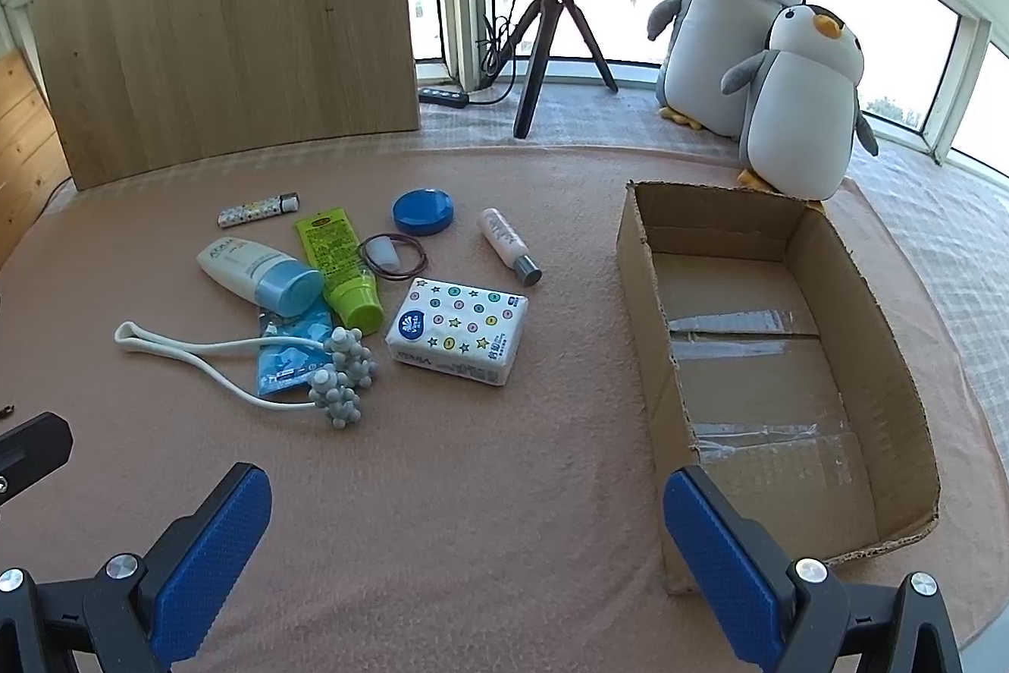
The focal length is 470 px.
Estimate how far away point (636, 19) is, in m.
0.49
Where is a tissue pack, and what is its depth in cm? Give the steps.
Position in the image: (461, 329)
Edge pixels: (396, 313), (517, 343)
Size in pixels = √((517 - 396)² + (343 - 313)²) = 125 px
Physical size ≈ 7.7 cm
Distance from the camera = focal length · physical size / size in pixels = 470 · 7.7 / 125 = 29.0 cm
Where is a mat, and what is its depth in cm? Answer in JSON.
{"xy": [465, 565], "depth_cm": 22.0}
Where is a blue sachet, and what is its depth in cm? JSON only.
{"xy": [290, 356], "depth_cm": 29.6}
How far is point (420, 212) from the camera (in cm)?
37.1
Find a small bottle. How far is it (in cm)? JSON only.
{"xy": [510, 246], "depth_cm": 33.5}
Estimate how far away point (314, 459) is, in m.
0.26
